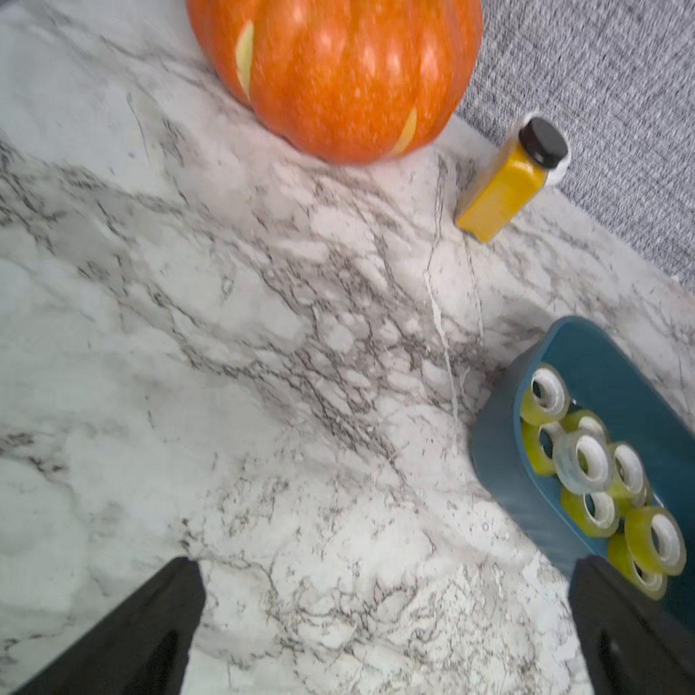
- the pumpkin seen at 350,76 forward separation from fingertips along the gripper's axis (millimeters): 237
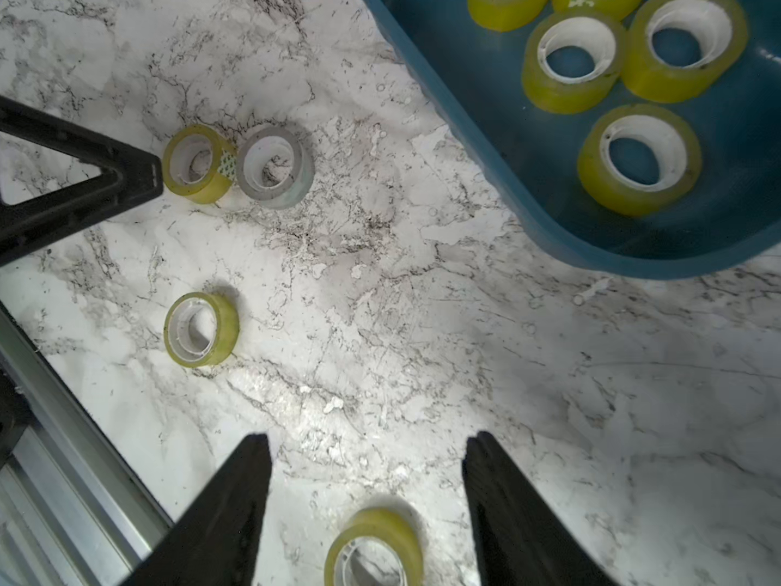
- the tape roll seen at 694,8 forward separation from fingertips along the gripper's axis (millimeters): 150
